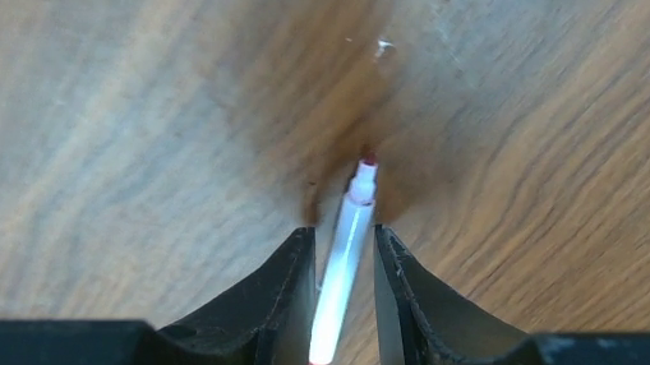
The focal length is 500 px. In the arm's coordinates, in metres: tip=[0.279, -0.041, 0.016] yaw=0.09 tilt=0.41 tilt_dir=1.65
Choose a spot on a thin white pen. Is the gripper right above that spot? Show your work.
Thin white pen: pixel (355, 215)
Going straight down, the gripper lands at: (342, 234)
Offset right in the image ≈ 0.004 m
Offset up in the image ≈ 0.007 m
Image right, in the arm's axes = (cos(yaw), sin(yaw)) = (cos(0.09), sin(0.09)) = (0.996, 0.090)
Image up, in the arm's axes = (-sin(yaw), cos(yaw)) = (-0.090, 0.996)
Move = offset right × image right + offset up × image up = 0.004 × (0.996, 0.090) + 0.007 × (-0.090, 0.996) = (0.003, 0.007) m
Target = tip + move = (0.279, -0.041) + (0.003, 0.007) = (0.282, -0.034) m
Distance to move = √(0.003² + 0.007²) = 0.008 m
Lined up (within 0.02 m)? 0.008 < 0.02, so yes
